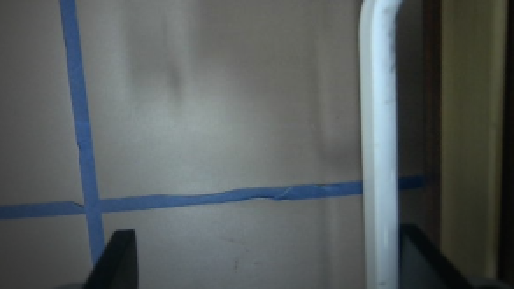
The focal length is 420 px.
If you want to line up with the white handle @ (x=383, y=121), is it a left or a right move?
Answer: Right
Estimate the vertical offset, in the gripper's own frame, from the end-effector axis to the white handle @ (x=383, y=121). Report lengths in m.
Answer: Up by 0.047 meters
